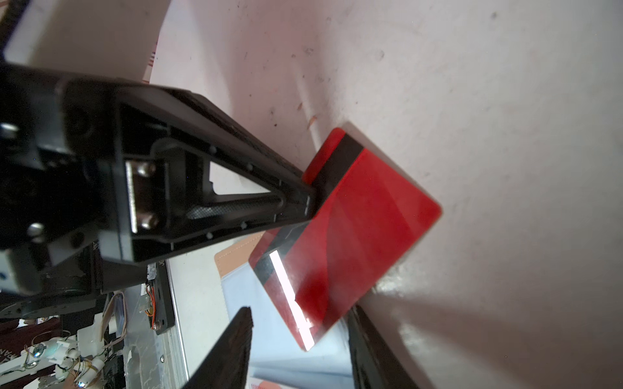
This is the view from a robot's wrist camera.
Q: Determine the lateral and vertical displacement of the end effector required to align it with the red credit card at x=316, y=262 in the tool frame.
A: 0.4 inches right, then 0.5 inches up.
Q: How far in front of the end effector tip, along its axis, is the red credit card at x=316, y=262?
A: Approx. 0.7 inches.
